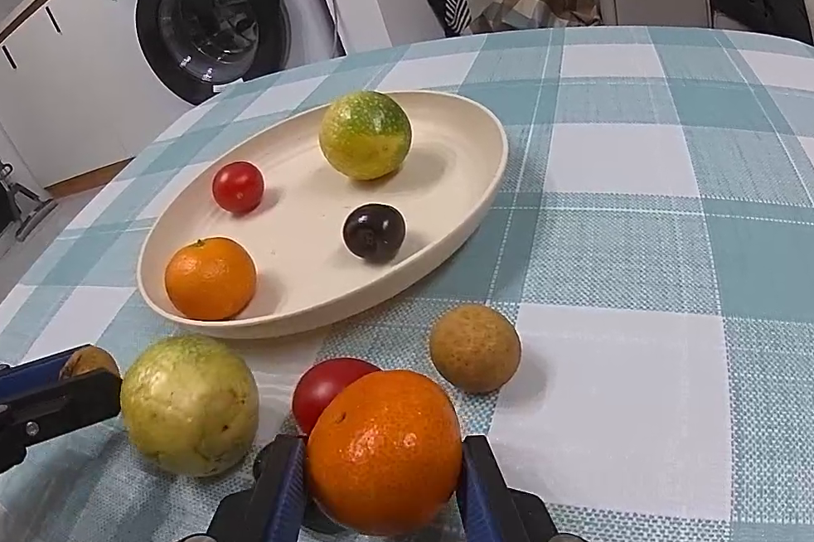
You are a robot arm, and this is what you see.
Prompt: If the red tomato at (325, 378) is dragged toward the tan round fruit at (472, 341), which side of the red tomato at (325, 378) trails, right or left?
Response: left

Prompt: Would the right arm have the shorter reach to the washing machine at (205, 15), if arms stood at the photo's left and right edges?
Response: no

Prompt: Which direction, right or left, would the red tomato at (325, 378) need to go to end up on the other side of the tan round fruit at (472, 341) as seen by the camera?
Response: right

